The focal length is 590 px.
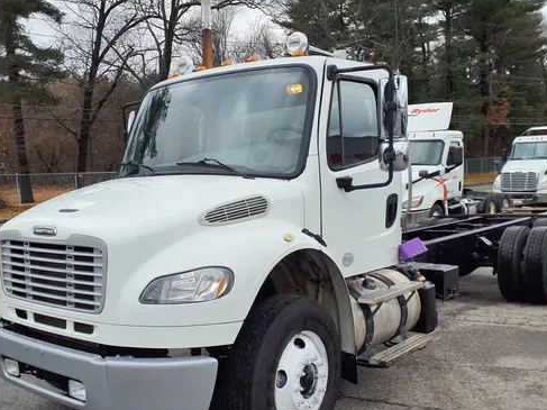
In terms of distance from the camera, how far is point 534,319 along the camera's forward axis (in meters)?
6.76

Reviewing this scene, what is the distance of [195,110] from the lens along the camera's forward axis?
14.6 ft

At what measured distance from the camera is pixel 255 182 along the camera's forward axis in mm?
3823

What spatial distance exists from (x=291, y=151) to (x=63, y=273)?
5.41ft

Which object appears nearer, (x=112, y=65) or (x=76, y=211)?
(x=76, y=211)

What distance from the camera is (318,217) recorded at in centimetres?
406

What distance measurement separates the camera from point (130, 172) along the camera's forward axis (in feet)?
15.1

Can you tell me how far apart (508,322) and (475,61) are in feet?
149

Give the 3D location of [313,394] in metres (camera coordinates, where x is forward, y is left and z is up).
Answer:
(3.71, -0.26, -1.20)

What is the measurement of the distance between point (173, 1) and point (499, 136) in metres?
35.8

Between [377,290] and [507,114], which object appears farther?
[507,114]

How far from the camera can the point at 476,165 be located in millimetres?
45399

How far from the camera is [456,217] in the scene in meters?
9.23

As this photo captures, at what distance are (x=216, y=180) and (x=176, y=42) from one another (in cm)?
3347

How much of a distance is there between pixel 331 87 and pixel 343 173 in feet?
2.01

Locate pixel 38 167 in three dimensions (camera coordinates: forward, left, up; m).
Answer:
(52.92, 20.90, 3.29)

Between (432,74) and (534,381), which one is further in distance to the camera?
(432,74)

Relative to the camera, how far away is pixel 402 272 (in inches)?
199

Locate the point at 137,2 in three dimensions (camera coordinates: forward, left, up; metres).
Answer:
(34.74, 7.88, 11.71)

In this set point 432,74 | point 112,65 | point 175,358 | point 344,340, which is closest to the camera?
point 175,358

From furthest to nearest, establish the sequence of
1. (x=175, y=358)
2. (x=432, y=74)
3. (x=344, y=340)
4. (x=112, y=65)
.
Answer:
(x=432, y=74) > (x=112, y=65) > (x=344, y=340) > (x=175, y=358)

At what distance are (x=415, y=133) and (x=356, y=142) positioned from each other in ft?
41.1

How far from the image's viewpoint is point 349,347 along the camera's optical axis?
413 cm
